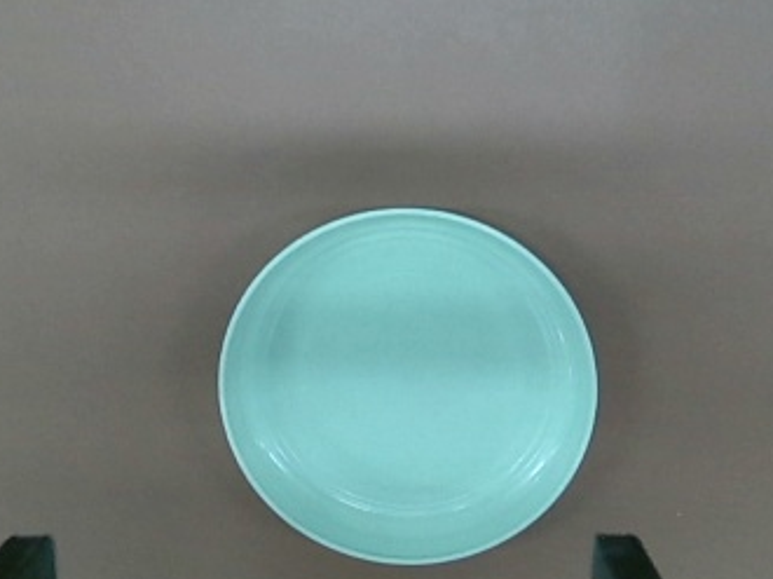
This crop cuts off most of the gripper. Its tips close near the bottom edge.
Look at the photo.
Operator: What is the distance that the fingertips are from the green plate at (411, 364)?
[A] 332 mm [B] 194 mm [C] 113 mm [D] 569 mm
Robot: A
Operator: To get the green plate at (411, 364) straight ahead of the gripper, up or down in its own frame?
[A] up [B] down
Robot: B
